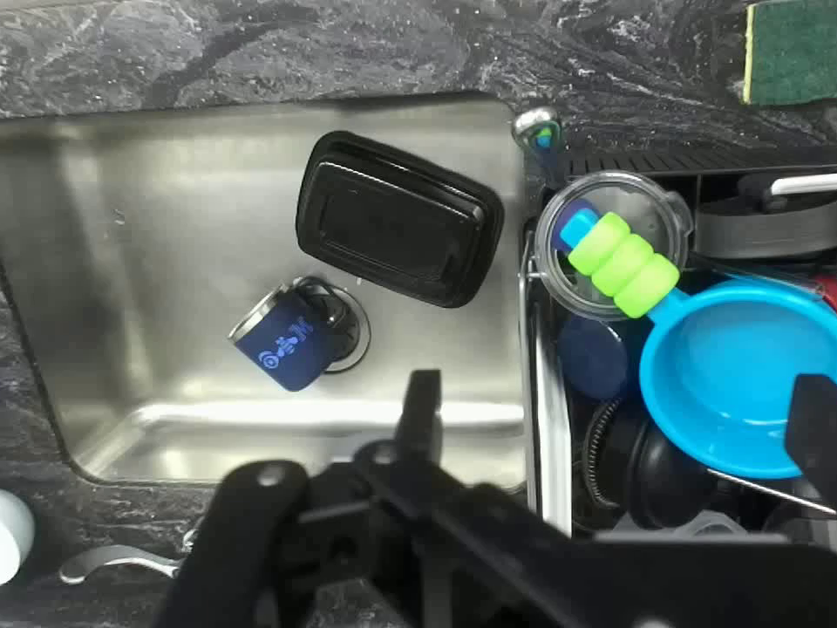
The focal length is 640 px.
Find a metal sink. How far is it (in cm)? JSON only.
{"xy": [161, 235], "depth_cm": 74.8}
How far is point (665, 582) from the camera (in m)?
0.082
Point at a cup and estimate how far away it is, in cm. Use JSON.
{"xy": [285, 345], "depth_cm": 70.9}
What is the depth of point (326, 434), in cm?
81.3
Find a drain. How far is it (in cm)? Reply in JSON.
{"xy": [361, 345], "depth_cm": 78.8}
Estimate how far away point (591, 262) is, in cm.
36.1
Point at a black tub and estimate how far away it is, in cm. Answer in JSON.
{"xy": [393, 225], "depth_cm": 67.2}
